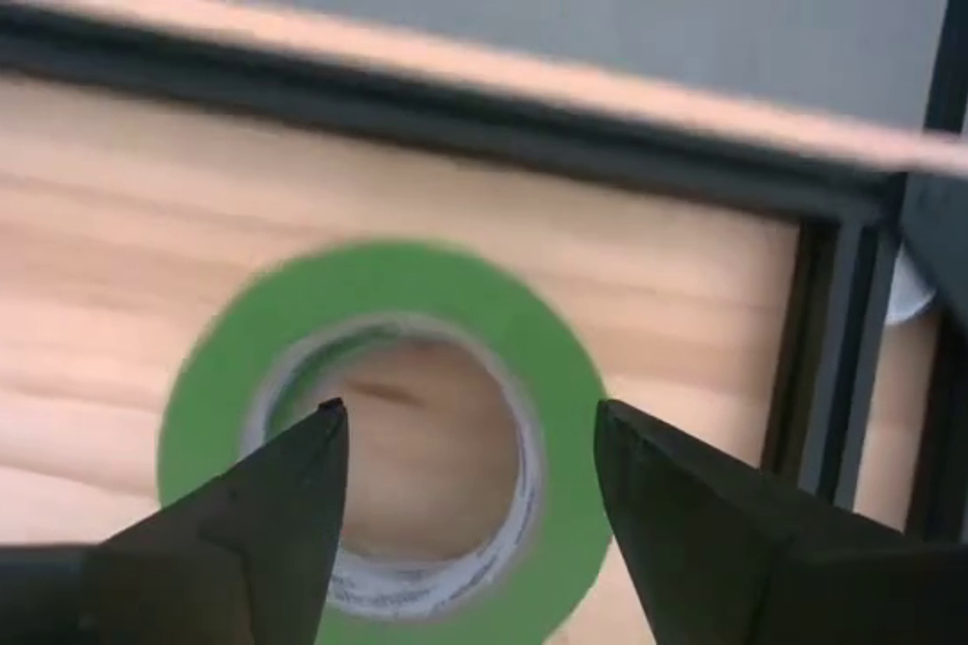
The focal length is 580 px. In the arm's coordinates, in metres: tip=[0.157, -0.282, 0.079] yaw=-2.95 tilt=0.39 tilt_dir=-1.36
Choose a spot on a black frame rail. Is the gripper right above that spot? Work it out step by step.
Black frame rail: pixel (863, 208)
Where the gripper would land: (455, 388)
Error right in the image ≈ 0.131 m
Error up in the image ≈ 0.059 m
Image right, in the arm's axes = (cos(yaw), sin(yaw)) = (cos(-2.95), sin(-2.95)) = (-0.982, -0.190)
Image up, in the arm's axes = (-sin(yaw), cos(yaw)) = (0.190, -0.982)
Move = error right * image right + error up * image up = 0.131 * (-0.982, -0.190) + 0.059 * (0.190, -0.982) = (-0.117, -0.083) m
Goal = tip + move = (0.157, -0.282) + (-0.117, -0.083) = (0.040, -0.365) m
Distance to move = sqrt((-0.117)^2 + (-0.083)^2) = 0.143 m
Lined up (within 0.02 m)? 0.143 >= 0.02, so no
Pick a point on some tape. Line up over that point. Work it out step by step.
Tape: pixel (357, 296)
Where the gripper would land: (455, 388)
Error right in the image ≈ -0.027 m
Error up in the image ≈ 0.027 m
Image right, in the arm's axes = (cos(yaw), sin(yaw)) = (cos(-2.95), sin(-2.95)) = (-0.982, -0.190)
Image up, in the arm's axes = (-sin(yaw), cos(yaw)) = (0.190, -0.982)
Move = error right * image right + error up * image up = -0.027 * (-0.982, -0.190) + 0.027 * (0.190, -0.982) = (0.032, -0.021) m
Goal = tip + move = (0.157, -0.282) + (0.032, -0.021) = (0.189, -0.303) m
Distance to move = sqrt(0.032^2 + (-0.021)^2) = 0.038 m
Already lined up (within 0.02 m)? 0.038 >= 0.02, so no
